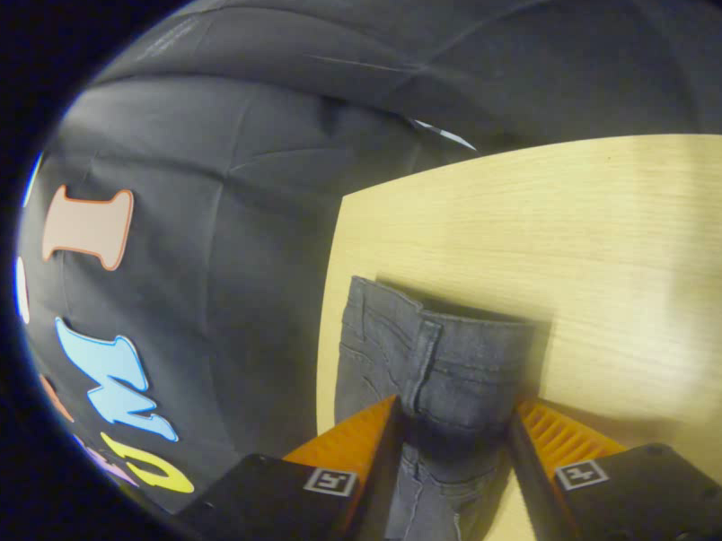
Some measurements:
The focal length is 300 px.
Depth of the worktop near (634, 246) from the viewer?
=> I'd say 9.2 centimeters.
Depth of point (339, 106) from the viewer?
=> I'd say 49.1 centimeters.
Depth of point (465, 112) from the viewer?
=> I'd say 42.1 centimeters.
